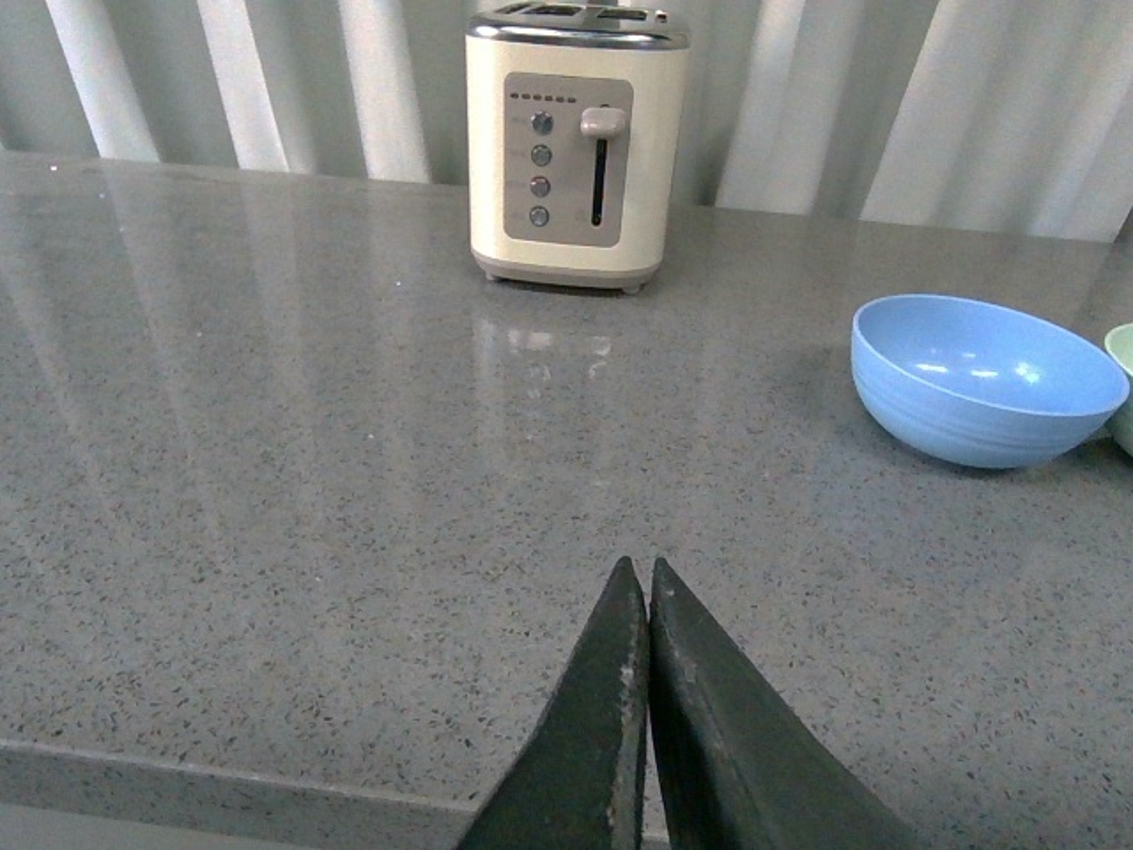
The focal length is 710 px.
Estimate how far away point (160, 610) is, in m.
0.270
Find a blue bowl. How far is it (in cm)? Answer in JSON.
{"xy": [981, 385], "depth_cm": 41.2}
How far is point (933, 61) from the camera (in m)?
0.655
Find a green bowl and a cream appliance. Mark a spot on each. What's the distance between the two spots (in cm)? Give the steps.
Green bowl: pixel (1119, 340), depth ≈ 39.4 cm
Cream appliance: pixel (576, 87), depth ≈ 44.9 cm
Offset in the image plane ≈ 34.9 cm
Depth offset = 44.9 − 39.4 = 5.5 cm
Distance = √(offset in the image plane² + depth offset²) = √(34.9² + 5.5²) = 35.3 cm
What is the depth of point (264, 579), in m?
0.285
